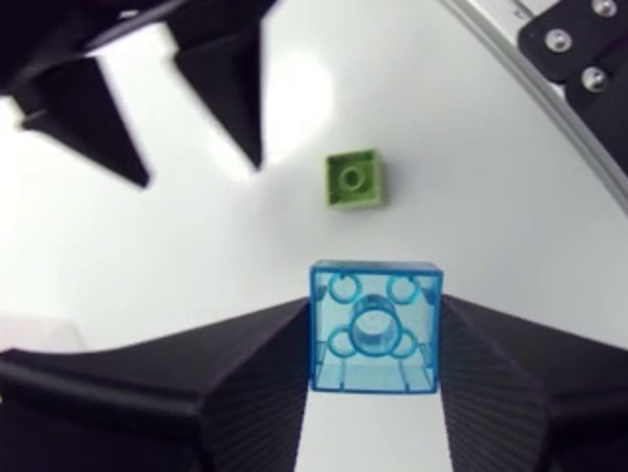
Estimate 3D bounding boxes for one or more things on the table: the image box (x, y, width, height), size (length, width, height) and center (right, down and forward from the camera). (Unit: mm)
- green toy brick: [326, 150, 58, 59]; [34, 33, 24]; [26, -33, 266] mm

